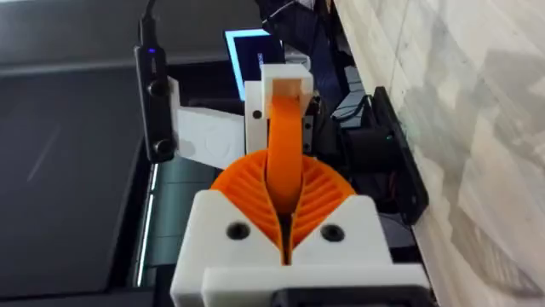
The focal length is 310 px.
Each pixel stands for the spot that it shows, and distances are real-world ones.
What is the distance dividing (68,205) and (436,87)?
3.29 metres

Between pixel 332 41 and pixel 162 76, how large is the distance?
0.73 metres

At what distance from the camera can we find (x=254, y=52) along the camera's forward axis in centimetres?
243.5

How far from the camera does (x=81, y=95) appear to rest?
3575mm

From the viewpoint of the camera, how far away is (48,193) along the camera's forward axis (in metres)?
2.87

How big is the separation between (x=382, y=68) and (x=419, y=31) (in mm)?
131

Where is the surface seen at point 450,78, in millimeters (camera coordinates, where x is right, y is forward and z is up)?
(170, 304, 69)

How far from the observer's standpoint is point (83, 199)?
2.88 meters

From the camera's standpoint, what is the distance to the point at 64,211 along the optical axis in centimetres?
279.7

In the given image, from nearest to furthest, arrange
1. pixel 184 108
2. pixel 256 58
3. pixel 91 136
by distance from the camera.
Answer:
1. pixel 184 108
2. pixel 256 58
3. pixel 91 136

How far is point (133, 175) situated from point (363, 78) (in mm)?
3024

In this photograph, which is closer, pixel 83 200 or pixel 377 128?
pixel 377 128

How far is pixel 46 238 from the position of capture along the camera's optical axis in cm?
264.1

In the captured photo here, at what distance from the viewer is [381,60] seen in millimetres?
497

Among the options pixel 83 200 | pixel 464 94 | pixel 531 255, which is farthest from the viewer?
pixel 83 200

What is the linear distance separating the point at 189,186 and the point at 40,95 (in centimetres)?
194.4

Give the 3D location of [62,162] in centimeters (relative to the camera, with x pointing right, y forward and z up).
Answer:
(-210.8, 306.9, -13.2)

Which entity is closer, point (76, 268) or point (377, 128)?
point (377, 128)

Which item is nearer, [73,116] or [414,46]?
[414,46]

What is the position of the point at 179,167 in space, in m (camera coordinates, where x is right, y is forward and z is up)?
(-1.250, 4.019, -0.238)

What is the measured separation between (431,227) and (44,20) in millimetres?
4279

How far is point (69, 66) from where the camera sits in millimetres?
3763

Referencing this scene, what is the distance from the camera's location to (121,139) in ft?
10.92
